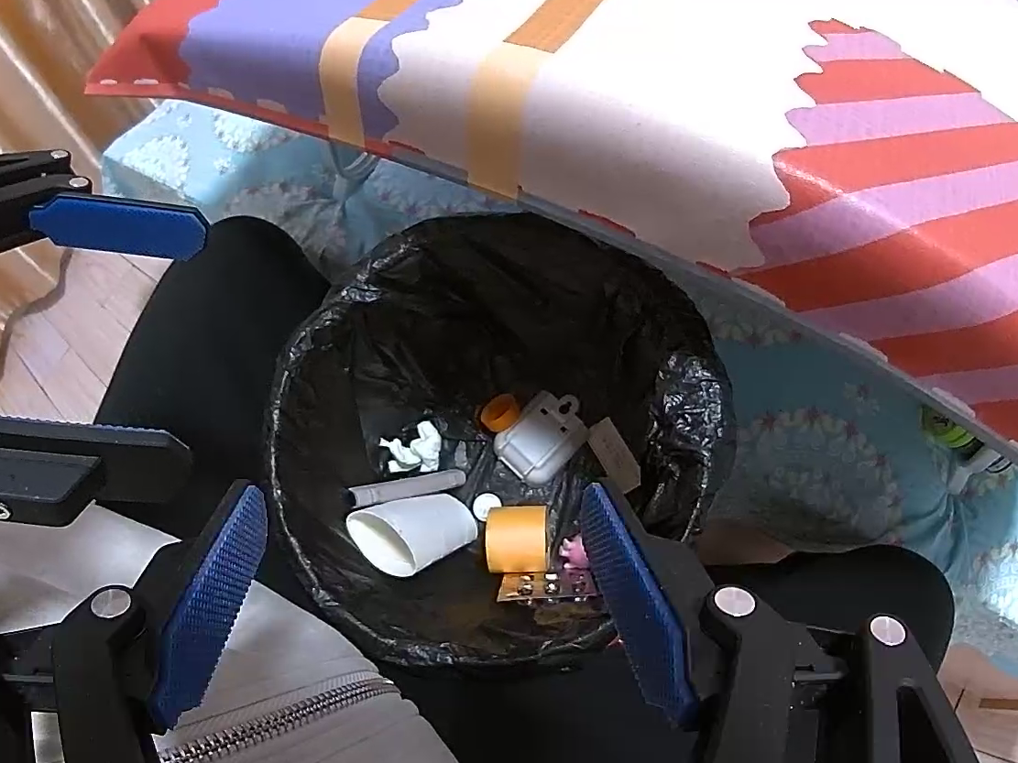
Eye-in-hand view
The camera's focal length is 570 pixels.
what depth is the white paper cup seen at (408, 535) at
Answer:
about 33.5 centimeters
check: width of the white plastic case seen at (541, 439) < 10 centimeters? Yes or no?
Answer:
yes
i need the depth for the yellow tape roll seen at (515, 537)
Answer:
about 36.0 centimeters
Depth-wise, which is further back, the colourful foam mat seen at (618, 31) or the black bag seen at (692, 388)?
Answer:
the black bag
